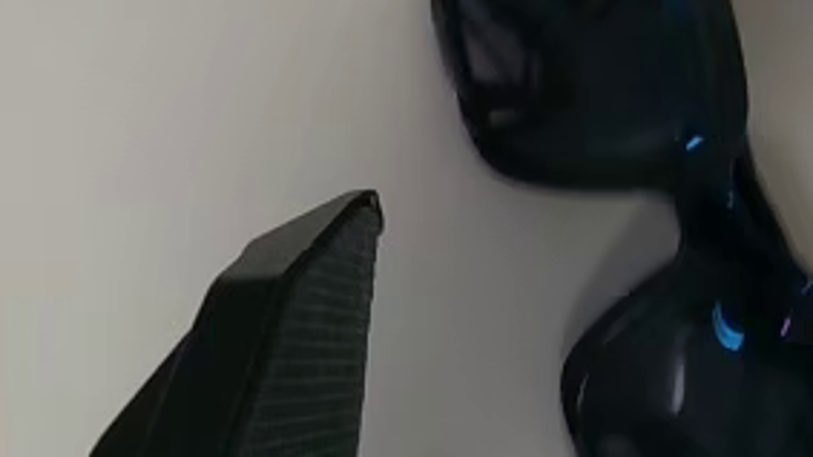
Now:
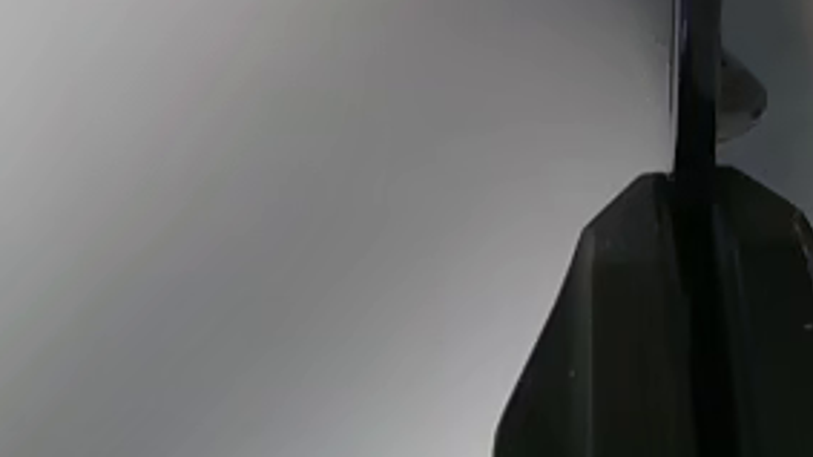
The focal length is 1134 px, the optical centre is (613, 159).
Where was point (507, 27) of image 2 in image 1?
out of view
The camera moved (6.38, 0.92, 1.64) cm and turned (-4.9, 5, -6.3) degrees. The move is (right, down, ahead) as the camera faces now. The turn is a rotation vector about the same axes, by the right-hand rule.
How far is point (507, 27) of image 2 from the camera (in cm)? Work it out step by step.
Match in image 1: out of view, so can't triangulate
Depth ≈ 19.6 cm
